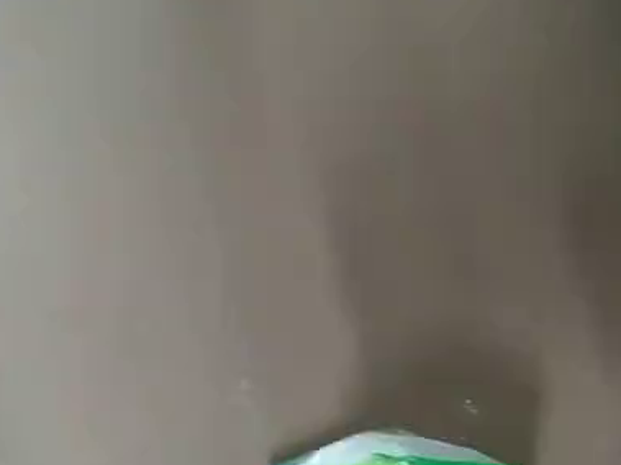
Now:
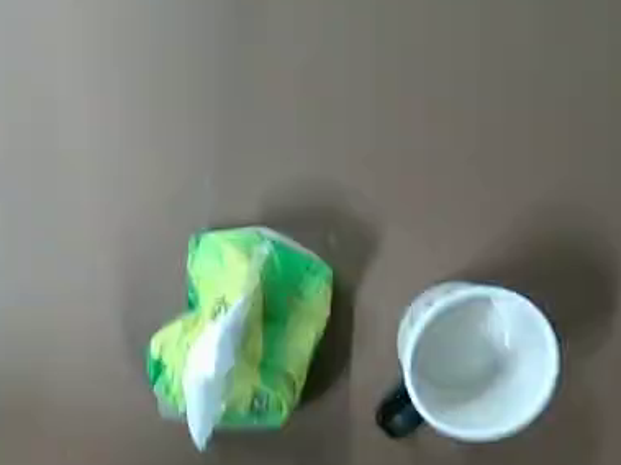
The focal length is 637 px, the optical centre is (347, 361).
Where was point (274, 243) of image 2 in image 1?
[415, 464]
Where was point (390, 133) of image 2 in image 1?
[508, 220]
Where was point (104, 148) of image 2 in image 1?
[66, 387]
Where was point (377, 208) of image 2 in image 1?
[524, 339]
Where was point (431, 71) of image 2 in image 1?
[538, 111]
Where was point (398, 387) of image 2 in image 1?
out of view
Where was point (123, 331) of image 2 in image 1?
out of view
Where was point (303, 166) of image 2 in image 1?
[391, 312]
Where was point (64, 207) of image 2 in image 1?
out of view
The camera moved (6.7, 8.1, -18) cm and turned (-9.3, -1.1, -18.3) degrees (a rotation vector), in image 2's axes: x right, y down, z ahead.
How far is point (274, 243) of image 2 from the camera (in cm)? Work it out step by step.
In image 1: (415, 464)
Lens distortion: small
Without the rotation = (415, 464) rotated by (9.3, 1.1, 18.3) degrees = (407, 379)
Shift in y = 379 - 243 = 136 px
Pixels from centre = 379 - 361 = 18 px
Depth = (focal length × move down - pixels from centre × move ahead) / shift = (637 × 8.1 - 18 × (-18)) / 136 = (5159.7 - (-324)) / 136 = 5483.7 / 136 = 40.3 cm
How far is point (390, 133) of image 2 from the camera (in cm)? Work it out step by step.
In image 1: (508, 220)
Lens distortion: small
Without the rotation = (508, 220) rotated by (9.3, 1.1, 18.3) degrees = (583, 171)
Shift in x = 583 - 390 = 193 px
Pixels from centre = 583 - 347 = 236 px
Depth = (focal length × move right - pixels from centre × move ahead) / shift = (637 × 6.7 - 236 × (-18)) / 193 = (4267.9 - (-4248)) / 193 = 8515.9 / 193 = 44.1 cm
